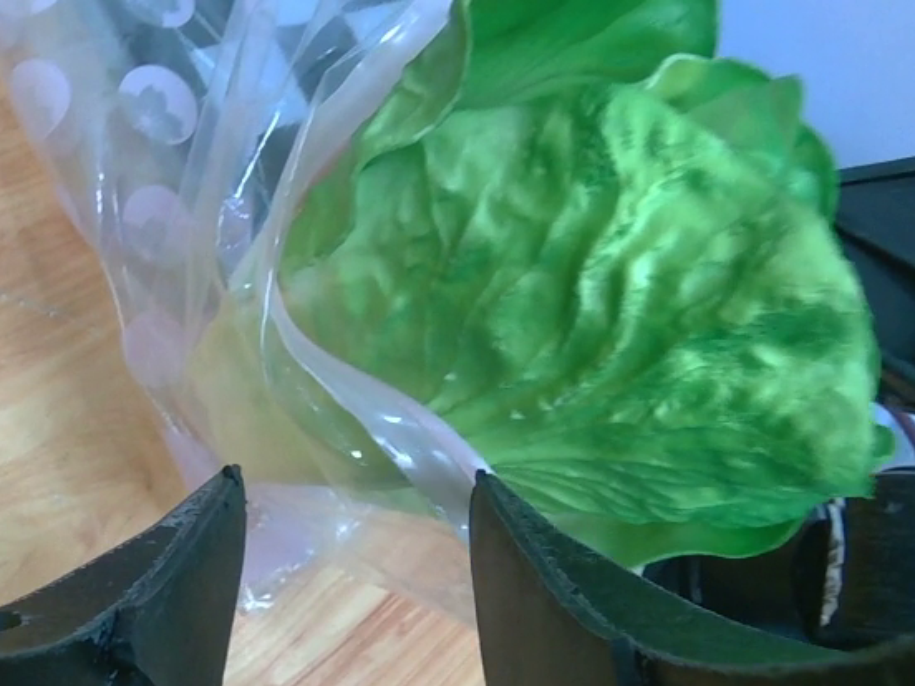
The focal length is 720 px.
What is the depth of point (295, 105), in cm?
26.8
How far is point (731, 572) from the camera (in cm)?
34.2
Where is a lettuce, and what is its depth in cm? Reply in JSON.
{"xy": [564, 260], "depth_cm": 15.7}
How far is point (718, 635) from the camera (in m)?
0.07
